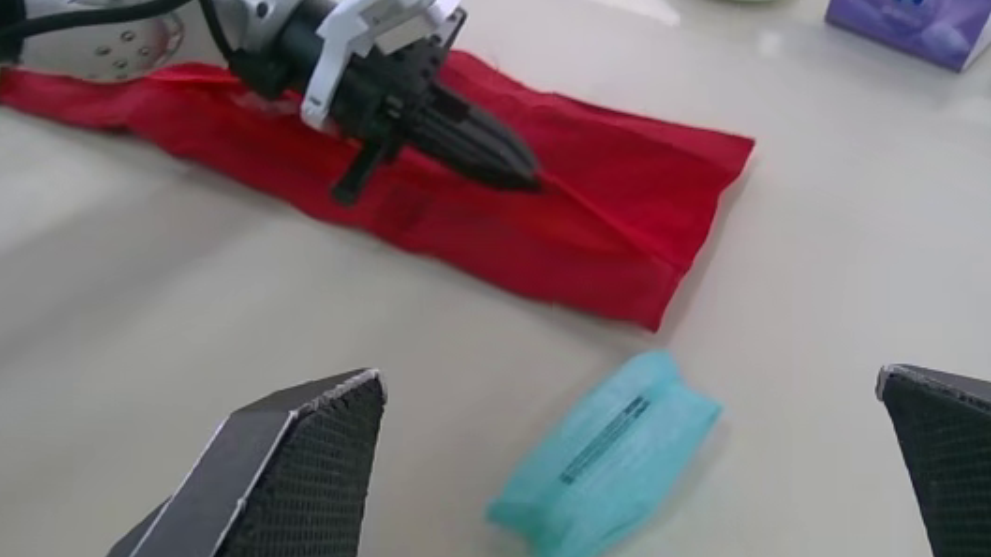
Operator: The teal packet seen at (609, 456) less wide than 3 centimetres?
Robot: No.
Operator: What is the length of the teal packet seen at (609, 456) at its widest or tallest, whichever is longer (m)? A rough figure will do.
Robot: 0.09 metres.
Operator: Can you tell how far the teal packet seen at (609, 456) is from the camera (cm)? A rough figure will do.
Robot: 28 centimetres.
